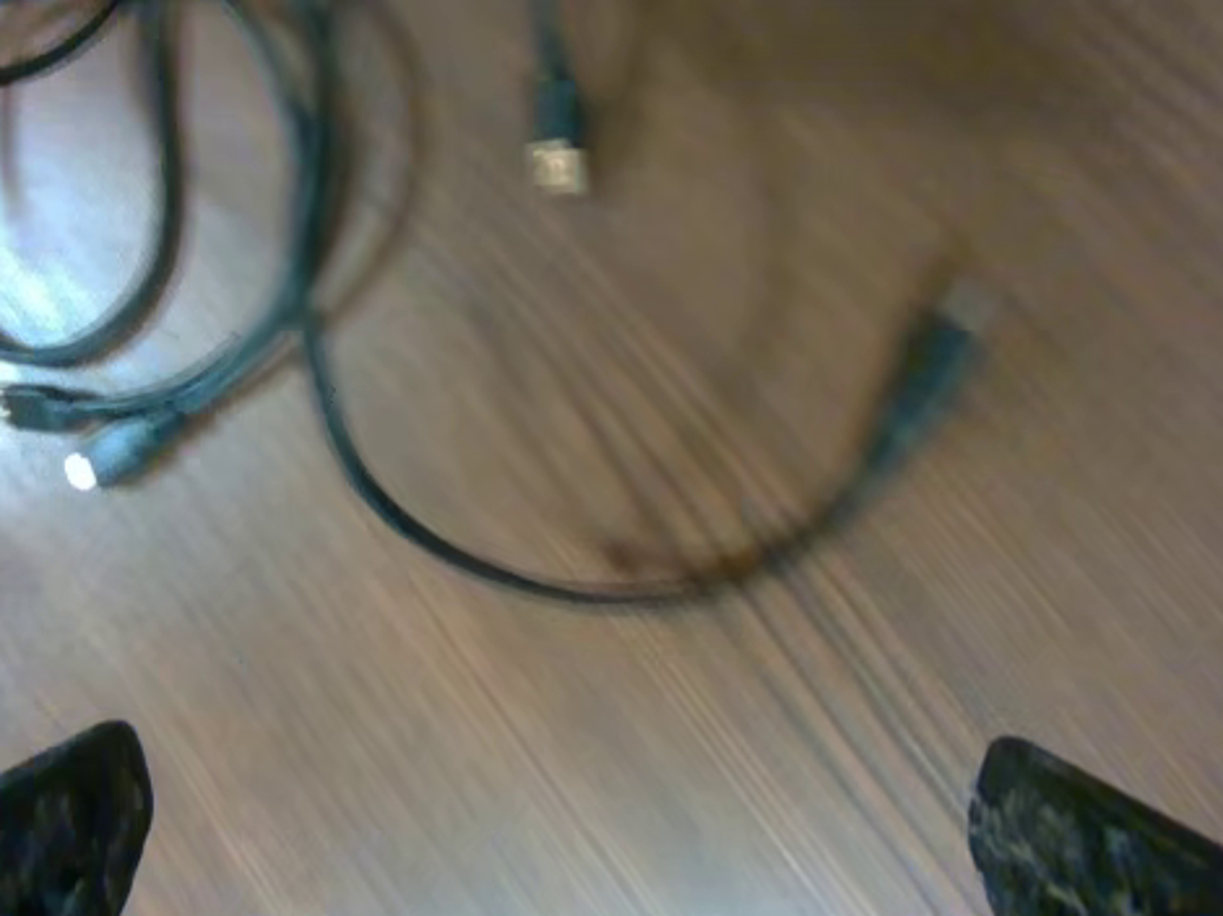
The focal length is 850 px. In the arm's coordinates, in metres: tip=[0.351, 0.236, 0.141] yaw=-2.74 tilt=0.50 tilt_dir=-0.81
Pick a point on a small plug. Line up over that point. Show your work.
Small plug: pixel (120, 448)
Where the gripper would land: (669, 603)
Gap right in the image ≈ -0.182 m
Gap up in the image ≈ 0.046 m
Image right, in the arm's axes = (cos(yaw), sin(yaw)) = (cos(-2.74), sin(-2.74)) = (-0.920, -0.391)
Image up, in the arm's axes = (-sin(yaw), cos(yaw)) = (0.391, -0.920)
Move = gap right × image right + gap up × image up = -0.182 × (-0.920, -0.391) + 0.046 × (0.391, -0.920) = (0.185, 0.029) m
Goal = tip + move = (0.351, 0.236) + (0.185, 0.029) = (0.536, 0.265) m
Distance to move = √(0.185² + 0.029²) = 0.187 m
Lined up before moving (within 0.02 m)? 0.187 ≥ 0.02, so no
